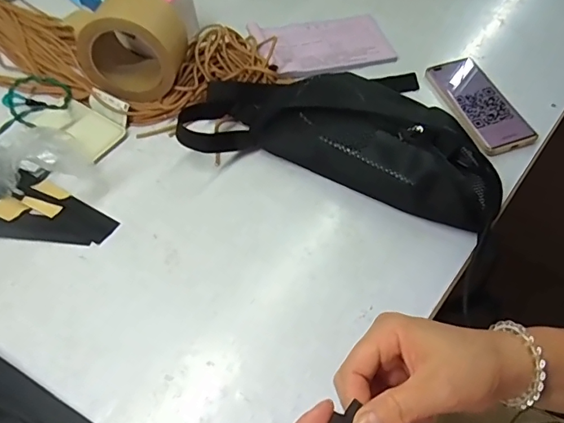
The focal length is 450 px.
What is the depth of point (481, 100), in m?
0.594
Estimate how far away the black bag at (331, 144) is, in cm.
51.5
